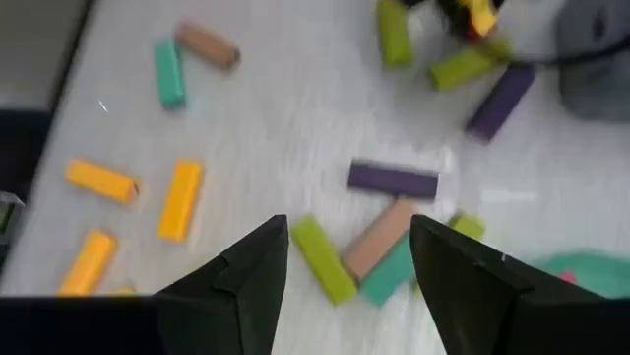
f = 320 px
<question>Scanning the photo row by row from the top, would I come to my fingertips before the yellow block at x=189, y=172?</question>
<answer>No.</answer>
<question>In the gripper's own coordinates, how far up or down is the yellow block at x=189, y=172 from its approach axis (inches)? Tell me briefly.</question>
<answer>It's 1.8 in down in the gripper's frame.</answer>
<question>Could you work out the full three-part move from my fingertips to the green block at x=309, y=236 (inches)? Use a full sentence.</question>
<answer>To touch the green block at x=309, y=236, the robot must shift its gripper 0.6 in left, 3.4 in down and 5.8 in forward.</answer>
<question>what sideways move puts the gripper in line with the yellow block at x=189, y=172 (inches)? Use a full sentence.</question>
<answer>Compared with the fingertips, the yellow block at x=189, y=172 sits off to the side by 5.1 in left.</answer>
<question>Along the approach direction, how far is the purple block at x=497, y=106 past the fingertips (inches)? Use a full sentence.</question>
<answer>Along the gripper's pointing direction, the purple block at x=497, y=106 lies ahead of the fingertips by 7.7 in.</answer>
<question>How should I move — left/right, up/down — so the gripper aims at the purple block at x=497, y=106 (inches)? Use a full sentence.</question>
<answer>The in-plane displacement between the gripper axis and the purple block at x=497, y=106 amounts to 6.0 in right and 0.6 in up.</answer>
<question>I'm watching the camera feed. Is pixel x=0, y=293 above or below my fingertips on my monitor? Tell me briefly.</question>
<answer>Pixel x=0, y=293 appears below the fingertips in the photo.</answer>
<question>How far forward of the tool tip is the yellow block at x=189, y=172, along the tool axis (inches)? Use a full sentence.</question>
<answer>The remaining forward travel before the fingers are even with the yellow block at x=189, y=172 is 7.6 in.</answer>
